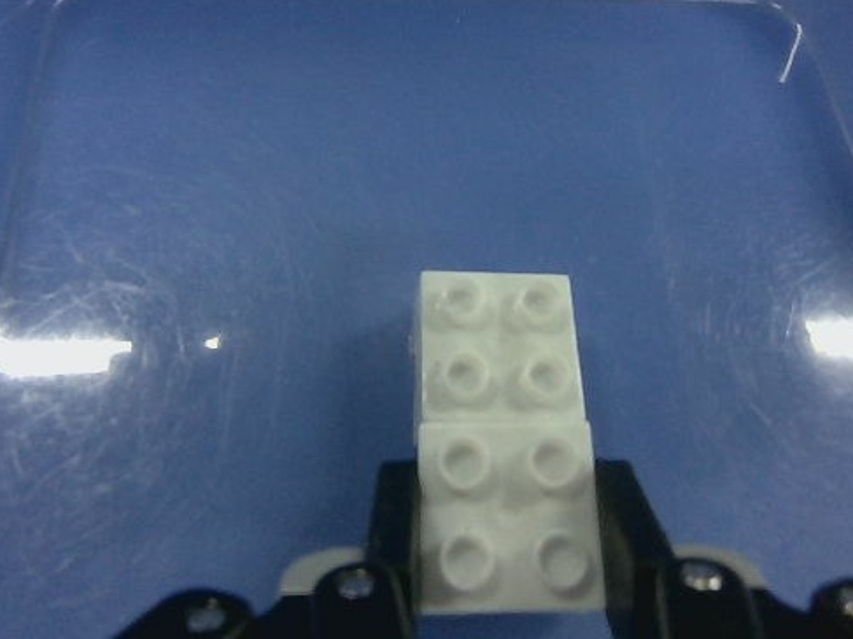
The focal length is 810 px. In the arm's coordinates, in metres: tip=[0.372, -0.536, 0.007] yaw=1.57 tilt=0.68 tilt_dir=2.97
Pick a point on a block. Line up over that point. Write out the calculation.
Block: pixel (508, 543)
Spot straight below the gripper: (506, 517)
Gap right in the picture ≈ -0.003 m
Gap up in the picture ≈ -0.008 m
Picture right, in the arm's axes = (cos(yaw), sin(yaw)) = (cos(1.57), sin(1.57)) = (0.001, 1.000)
Picture up, in the arm's axes = (-sin(yaw), cos(yaw)) = (-1.000, 0.001)
Move = gap right × picture right + gap up × picture up = -0.003 × (0.001, 1.000) + (-0.008) × (-1.000, 0.001) = (0.008, -0.003) m
New position = tip + move = (0.372, -0.536) + (0.008, -0.003) = (0.380, -0.539) m
Length of the move = √(0.008² + (-0.003)²) = 0.009 m
Lined up to begin with (within 0.02 m)? 0.009 < 0.02, so yes
